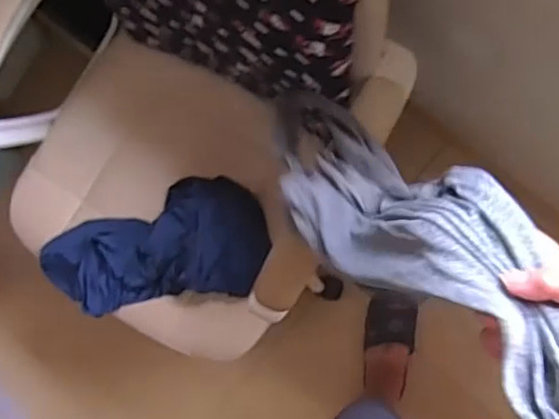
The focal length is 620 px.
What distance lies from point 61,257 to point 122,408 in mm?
699

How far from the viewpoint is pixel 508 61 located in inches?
47.70

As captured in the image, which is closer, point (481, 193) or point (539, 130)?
point (481, 193)

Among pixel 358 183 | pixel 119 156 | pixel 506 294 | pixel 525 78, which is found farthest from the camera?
pixel 525 78

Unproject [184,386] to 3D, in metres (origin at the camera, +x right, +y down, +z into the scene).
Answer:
(-0.241, 0.459, 1.609)

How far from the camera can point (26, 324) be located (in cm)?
159.0

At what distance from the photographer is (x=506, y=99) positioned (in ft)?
4.254

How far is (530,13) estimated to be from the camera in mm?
1110

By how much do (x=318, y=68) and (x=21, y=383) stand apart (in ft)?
4.009

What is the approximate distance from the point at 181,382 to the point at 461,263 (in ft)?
4.340

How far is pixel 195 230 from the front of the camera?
37.57 inches

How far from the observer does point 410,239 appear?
45.7cm

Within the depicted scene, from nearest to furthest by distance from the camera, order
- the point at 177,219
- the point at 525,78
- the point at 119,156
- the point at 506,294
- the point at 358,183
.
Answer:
the point at 506,294, the point at 358,183, the point at 177,219, the point at 119,156, the point at 525,78

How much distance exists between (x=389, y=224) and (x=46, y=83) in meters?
1.355

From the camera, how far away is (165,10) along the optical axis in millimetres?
875

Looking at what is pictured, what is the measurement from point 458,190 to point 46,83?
139.2 centimetres

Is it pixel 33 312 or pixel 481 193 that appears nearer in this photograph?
pixel 481 193

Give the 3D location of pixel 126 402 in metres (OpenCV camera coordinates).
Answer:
(-0.387, 0.497, 1.605)

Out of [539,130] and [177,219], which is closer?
[177,219]

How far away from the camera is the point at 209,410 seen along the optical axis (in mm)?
1593

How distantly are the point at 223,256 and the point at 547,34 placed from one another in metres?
0.749

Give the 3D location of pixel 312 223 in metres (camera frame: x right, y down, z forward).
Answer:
(0.035, 0.015, 0.616)

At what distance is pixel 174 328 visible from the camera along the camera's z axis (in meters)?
1.028
